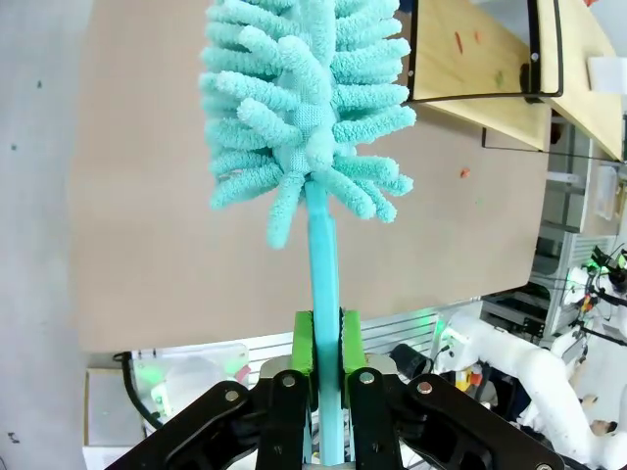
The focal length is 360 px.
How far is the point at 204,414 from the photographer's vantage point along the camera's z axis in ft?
0.290

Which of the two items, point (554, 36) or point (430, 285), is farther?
point (430, 285)

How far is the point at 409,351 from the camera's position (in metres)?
0.927

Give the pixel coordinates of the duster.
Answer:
[304,107]

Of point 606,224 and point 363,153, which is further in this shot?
point 606,224

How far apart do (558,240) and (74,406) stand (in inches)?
99.40

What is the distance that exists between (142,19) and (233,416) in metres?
0.496

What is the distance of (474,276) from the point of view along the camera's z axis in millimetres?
834

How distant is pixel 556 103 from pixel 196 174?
1.496 feet

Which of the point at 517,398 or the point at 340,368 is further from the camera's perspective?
the point at 517,398

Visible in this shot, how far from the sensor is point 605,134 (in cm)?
39.4

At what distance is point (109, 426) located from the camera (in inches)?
34.34

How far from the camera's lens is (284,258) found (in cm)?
55.8

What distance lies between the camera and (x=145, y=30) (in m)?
0.380

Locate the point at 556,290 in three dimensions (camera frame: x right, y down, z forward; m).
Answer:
(1.359, 0.279, 1.635)

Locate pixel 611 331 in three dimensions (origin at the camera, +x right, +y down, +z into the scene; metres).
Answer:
(2.090, 0.638, 1.778)

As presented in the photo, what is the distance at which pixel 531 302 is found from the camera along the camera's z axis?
220.5cm

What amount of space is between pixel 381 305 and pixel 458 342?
0.464 m
